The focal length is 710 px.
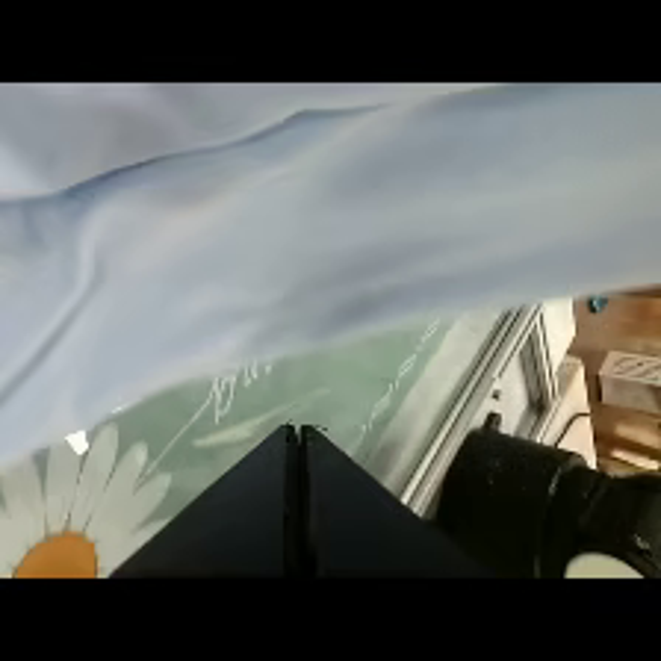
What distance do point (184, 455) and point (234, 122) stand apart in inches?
5.74

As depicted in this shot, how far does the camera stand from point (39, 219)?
24.1 centimetres

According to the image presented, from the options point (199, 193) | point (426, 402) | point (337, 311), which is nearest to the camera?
point (199, 193)

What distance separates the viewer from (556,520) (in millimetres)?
450

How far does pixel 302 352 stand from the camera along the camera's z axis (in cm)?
36.6

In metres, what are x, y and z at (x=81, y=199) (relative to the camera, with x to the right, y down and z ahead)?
(-0.081, -0.051, 0.253)

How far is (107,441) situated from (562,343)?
0.503m

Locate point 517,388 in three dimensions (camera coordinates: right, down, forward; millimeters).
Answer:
(175, 39, 590)

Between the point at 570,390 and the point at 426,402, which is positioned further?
the point at 570,390

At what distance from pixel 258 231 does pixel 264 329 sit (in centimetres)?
4.7

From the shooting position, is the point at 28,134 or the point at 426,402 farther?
the point at 426,402

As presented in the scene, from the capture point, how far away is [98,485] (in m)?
0.277

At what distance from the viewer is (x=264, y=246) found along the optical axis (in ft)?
1.089

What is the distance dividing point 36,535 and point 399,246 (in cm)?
25.3

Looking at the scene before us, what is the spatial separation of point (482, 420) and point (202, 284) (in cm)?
30.0

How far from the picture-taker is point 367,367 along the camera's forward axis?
0.416 metres

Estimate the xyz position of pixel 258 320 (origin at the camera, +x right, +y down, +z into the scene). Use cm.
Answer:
(-2.4, -1.0, 33.6)

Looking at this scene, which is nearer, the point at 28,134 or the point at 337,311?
the point at 28,134

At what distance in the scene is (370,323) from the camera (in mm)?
411

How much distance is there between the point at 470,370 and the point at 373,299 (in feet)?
0.489

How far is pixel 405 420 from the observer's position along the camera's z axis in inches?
18.11

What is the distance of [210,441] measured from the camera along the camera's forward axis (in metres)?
0.323

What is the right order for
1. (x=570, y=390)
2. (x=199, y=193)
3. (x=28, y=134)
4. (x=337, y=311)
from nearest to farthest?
(x=28, y=134), (x=199, y=193), (x=337, y=311), (x=570, y=390)
